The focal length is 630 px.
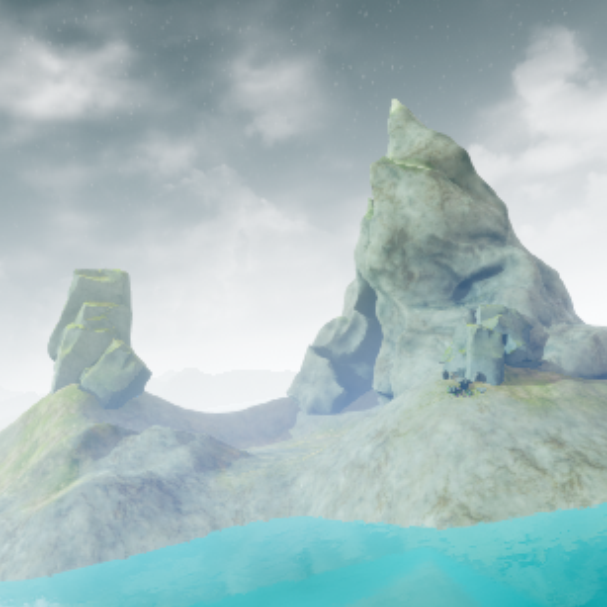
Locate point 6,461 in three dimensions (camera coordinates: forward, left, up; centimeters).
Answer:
(6114, 2988, -1605)

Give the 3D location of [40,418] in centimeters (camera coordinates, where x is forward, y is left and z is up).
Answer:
(6402, 2751, -1214)

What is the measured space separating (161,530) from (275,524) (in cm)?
759

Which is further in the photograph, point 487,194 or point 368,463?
point 487,194

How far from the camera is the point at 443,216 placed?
5592 centimetres

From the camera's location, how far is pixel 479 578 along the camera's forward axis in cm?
2941

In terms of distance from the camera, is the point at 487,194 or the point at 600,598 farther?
the point at 487,194

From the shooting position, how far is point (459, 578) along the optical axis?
2973cm

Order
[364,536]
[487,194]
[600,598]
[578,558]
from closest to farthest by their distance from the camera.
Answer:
1. [600,598]
2. [578,558]
3. [364,536]
4. [487,194]

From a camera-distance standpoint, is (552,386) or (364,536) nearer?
(364,536)

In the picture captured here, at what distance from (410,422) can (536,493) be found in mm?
9681

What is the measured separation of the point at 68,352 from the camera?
69051 millimetres

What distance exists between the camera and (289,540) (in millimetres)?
39736

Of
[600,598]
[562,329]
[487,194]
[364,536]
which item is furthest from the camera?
[487,194]

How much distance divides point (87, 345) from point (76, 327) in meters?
2.48

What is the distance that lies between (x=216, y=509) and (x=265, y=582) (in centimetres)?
900

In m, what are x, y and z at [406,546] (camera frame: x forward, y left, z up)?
(33.19, -5.47, -13.16)

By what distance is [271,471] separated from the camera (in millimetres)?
46295

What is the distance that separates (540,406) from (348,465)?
12723 mm

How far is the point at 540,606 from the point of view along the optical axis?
90.8ft

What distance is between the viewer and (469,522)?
107 feet

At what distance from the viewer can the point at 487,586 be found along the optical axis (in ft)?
94.9

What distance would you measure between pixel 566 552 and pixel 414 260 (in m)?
30.2
